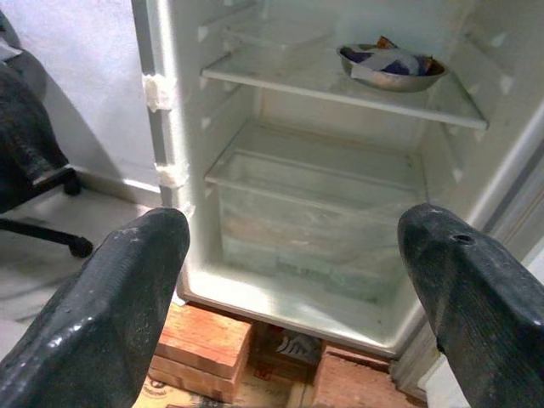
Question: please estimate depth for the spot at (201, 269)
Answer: about 668 mm

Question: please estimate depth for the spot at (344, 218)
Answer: about 567 mm

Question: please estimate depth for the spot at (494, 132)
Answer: about 392 mm

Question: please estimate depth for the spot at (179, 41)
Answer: about 407 mm

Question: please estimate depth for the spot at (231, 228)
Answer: about 649 mm

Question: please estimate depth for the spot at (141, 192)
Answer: about 1140 mm

